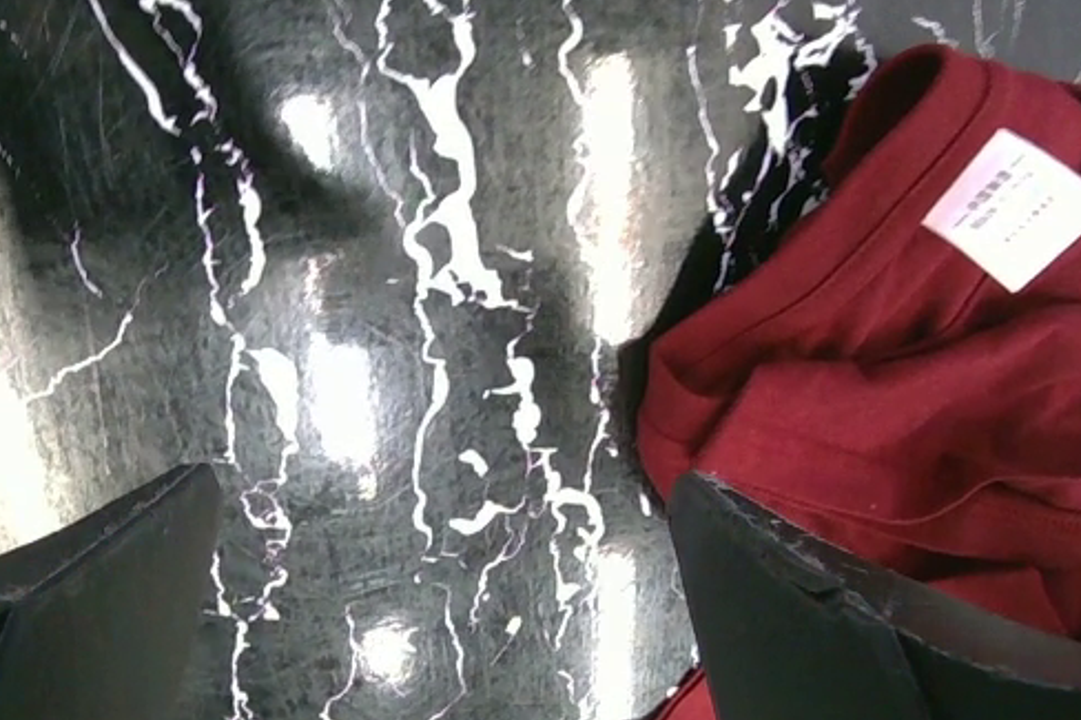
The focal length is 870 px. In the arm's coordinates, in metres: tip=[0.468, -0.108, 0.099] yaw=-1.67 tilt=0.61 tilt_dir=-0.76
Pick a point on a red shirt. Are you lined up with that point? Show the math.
Red shirt: pixel (949, 424)
Spot straight below the gripper: (315, 333)
Error right in the picture ≈ 0.209 m
Error up in the picture ≈ -0.049 m
Picture right, in the arm's axes = (cos(yaw), sin(yaw)) = (cos(-1.67), sin(-1.67)) = (-0.099, -0.995)
Picture up, in the arm's axes = (-sin(yaw), cos(yaw)) = (0.995, -0.099)
Move = error right * picture right + error up * picture up = 0.209 * (-0.099, -0.995) + (-0.049) * (0.995, -0.099) = (-0.069, -0.203) m
New position = tip + move = (0.468, -0.108) + (-0.069, -0.203) = (0.399, -0.311) m
Length of the move = sqrt((-0.069)^2 + (-0.203)^2) = 0.214 m
Lined up (within 0.02 m)? 0.214 >= 0.02, so no
